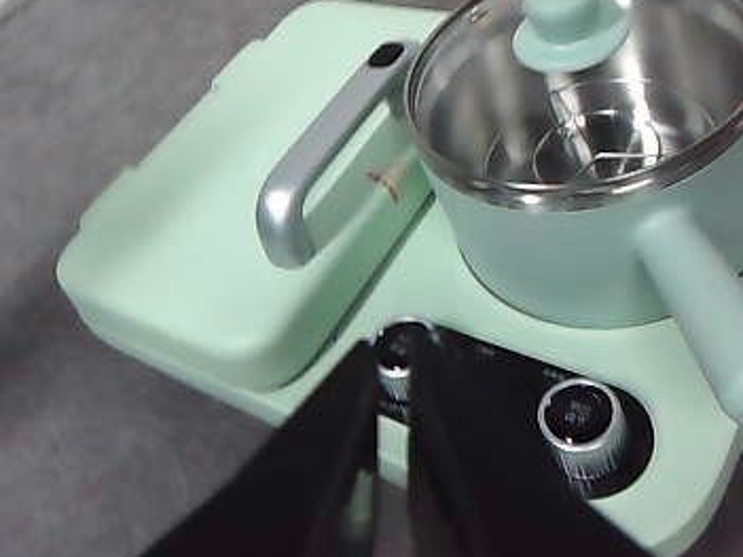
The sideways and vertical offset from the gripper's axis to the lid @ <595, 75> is 9.0 cm right and 5.2 cm down.
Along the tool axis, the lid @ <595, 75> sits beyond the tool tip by 29.5 cm.
